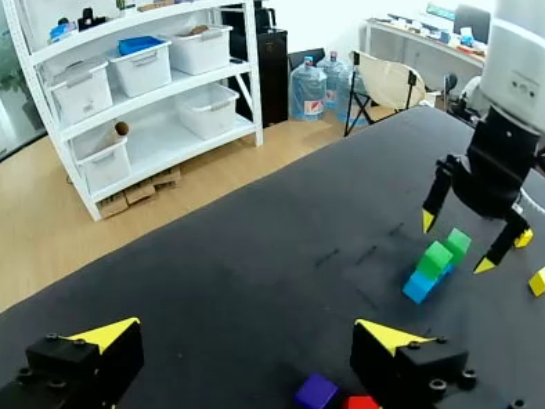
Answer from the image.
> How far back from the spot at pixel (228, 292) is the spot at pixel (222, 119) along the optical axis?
about 1.30 m
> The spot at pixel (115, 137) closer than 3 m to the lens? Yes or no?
yes
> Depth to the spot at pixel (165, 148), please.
about 1.59 m
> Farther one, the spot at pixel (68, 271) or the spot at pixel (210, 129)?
the spot at pixel (210, 129)
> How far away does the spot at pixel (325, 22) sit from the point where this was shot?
about 2.17 m
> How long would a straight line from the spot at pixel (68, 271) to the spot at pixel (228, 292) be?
about 1.30 m
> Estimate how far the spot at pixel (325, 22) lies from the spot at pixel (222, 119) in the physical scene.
about 1.45 m
